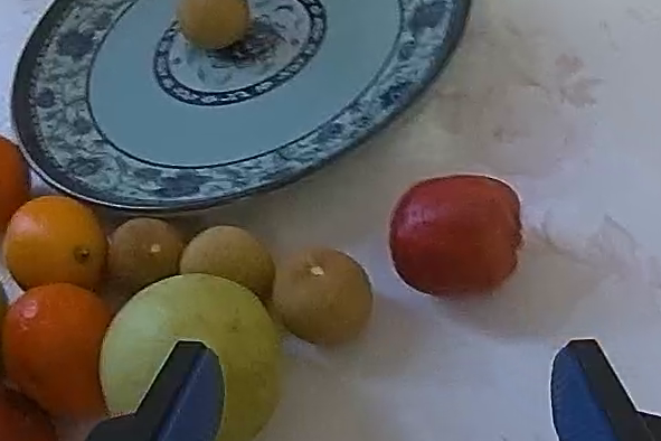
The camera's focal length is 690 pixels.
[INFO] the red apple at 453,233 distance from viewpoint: 16.2 cm
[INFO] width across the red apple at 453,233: 3.3 cm
